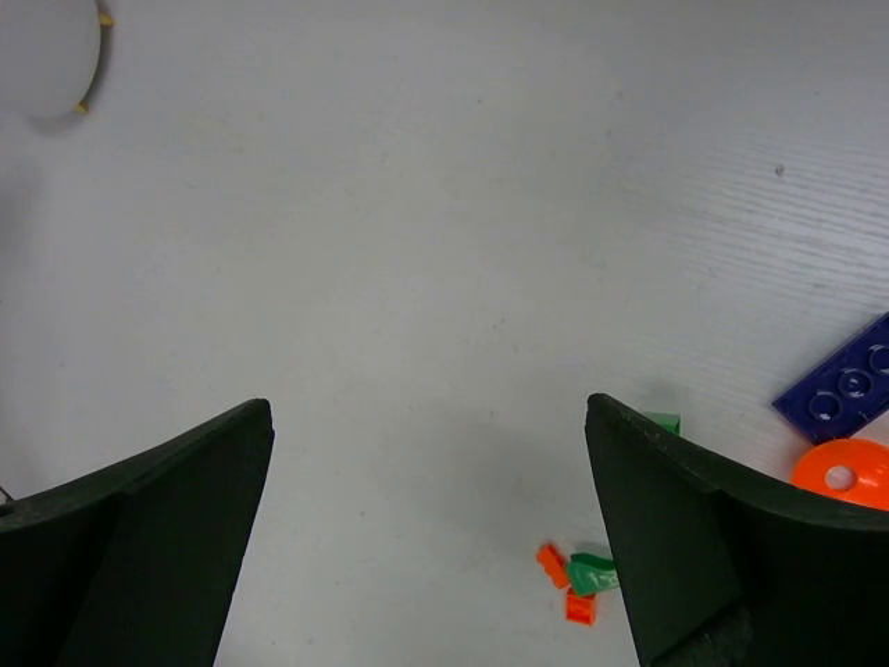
Query: In the left-right direction, how far is the dark blue brick from the fingers?
(A) 189 millimetres right
(B) 189 millimetres left
Result: A
Query: The dark blue brick is how far from the camera?
(A) 252 millimetres
(B) 507 millimetres
(C) 125 millimetres
Result: A
